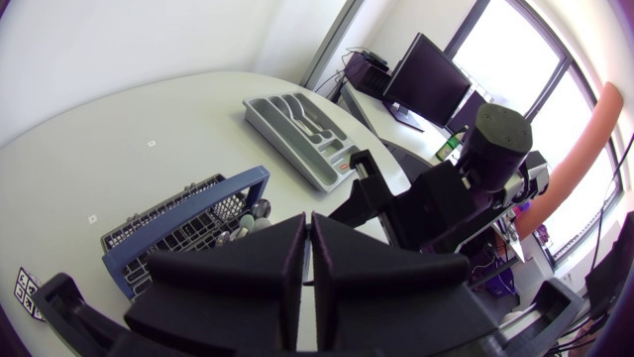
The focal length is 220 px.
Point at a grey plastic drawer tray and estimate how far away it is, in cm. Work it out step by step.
Pixel: (296, 134)
Edge pixels: (266, 96), (346, 176)
Size in pixels = √((346 − 266)² + (176 − 96)²) = 113 px
Real size ≈ 36.1 cm
Distance = focal length × real size ÷ size in pixels = 220 × 36.1 ÷ 113 = 70.3 cm
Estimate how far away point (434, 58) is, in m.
1.076
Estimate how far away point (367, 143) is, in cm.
90.8
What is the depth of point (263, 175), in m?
0.256
